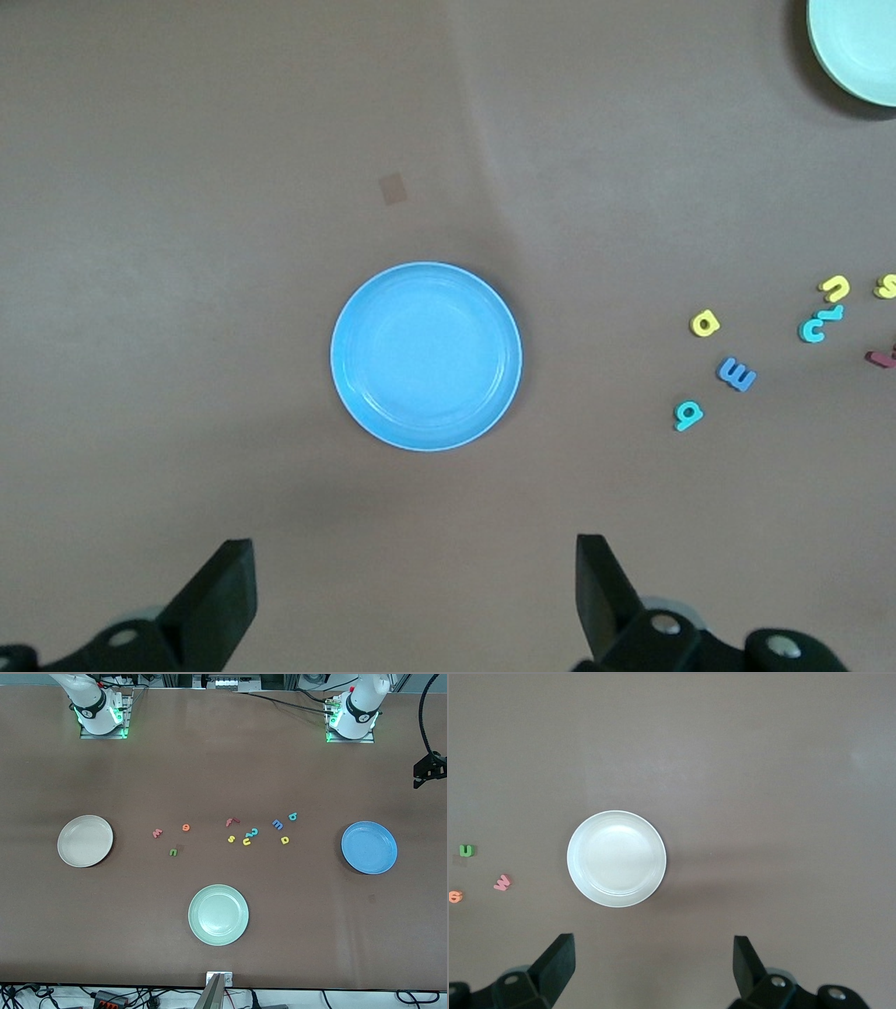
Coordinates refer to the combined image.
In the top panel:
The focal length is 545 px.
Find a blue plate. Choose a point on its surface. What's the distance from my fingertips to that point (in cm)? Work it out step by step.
Where the fingertips would meet: at (418, 547), depth ~ 16.4 cm
Blue plate: at (424, 356), depth ~ 57.8 cm
Forward = object depth - fingertip depth = 57.8 - 16.4 = 41.4 cm
Right of the fingertips ~ -1.9 cm
Down from the fingertips ~ -4.7 cm
Total distance = sqrt(forward**2 + right**2 + down**2) = sqrt(41.4**2 + (-1.9)**2 + (-4.7)**2) = 41.7 cm
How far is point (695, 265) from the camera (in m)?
0.564
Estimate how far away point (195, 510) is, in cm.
60.9
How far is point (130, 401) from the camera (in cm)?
59.7
